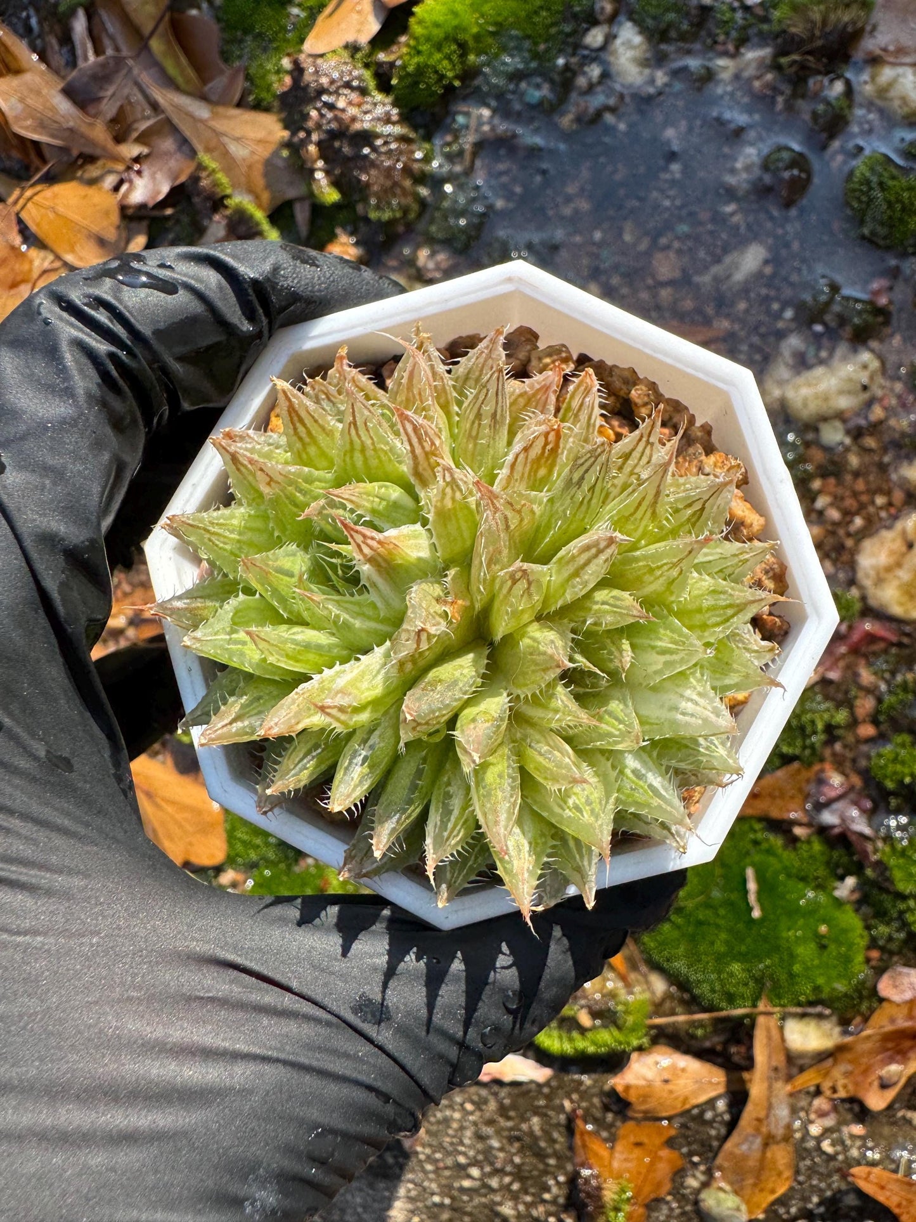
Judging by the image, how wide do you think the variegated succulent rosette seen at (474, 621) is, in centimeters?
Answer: The span of the variegated succulent rosette seen at (474, 621) from edge to edge is 7.7 centimeters.
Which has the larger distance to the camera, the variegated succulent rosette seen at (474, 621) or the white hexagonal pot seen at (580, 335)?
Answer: Depth comparison of the variegated succulent rosette seen at (474, 621) and the white hexagonal pot seen at (580, 335): the farther is the white hexagonal pot.
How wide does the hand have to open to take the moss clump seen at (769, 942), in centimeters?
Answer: The physical width of the moss clump seen at (769, 942) comes out to 4.3 centimeters.
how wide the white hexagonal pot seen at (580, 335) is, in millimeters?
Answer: The width across the white hexagonal pot seen at (580, 335) works out to 91 millimeters.
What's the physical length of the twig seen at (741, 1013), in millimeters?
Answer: The physical length of the twig seen at (741, 1013) comes to roughly 36 millimeters.
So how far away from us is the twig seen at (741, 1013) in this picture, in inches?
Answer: The twig seen at (741, 1013) is at a depth of 8.4 inches.
